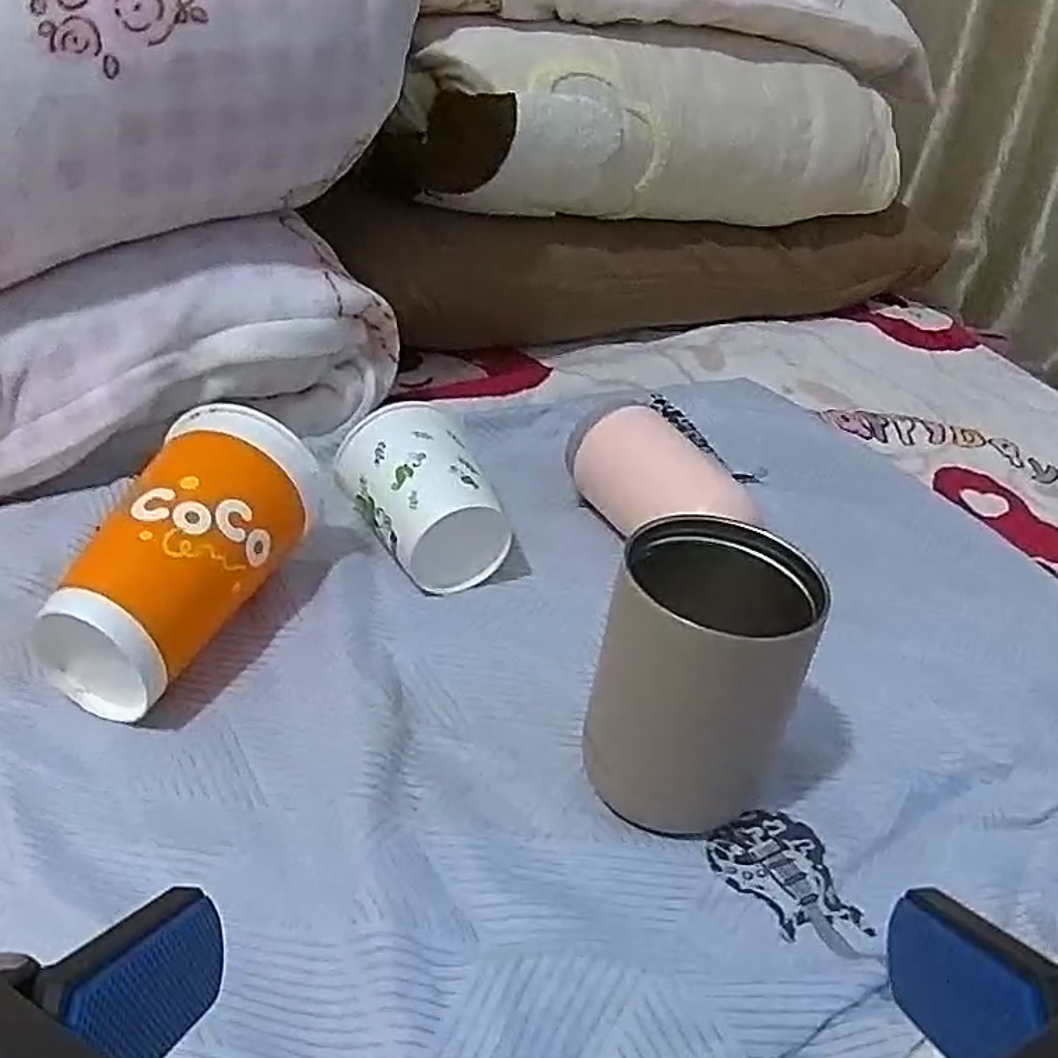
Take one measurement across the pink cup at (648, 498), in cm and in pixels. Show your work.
Real size: about 6.2 cm
Edge pixels: (615, 532), (699, 448)
Size in pixels = sqrt((699 - 615)^2 + (532 - 448)^2) = 119 px
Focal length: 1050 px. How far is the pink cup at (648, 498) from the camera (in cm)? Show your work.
Distance from the camera = focal length * real size / size in pixels = 1050 * 6.2 / 119 = 54.7 cm
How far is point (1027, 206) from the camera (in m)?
1.211
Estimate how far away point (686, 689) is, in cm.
35.0
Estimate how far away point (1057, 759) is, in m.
0.465
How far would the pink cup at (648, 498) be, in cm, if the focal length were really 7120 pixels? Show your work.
Distance from the camera = focal length * real size / size in pixels = 7120 * 6.2 / 119 = 371.0 cm
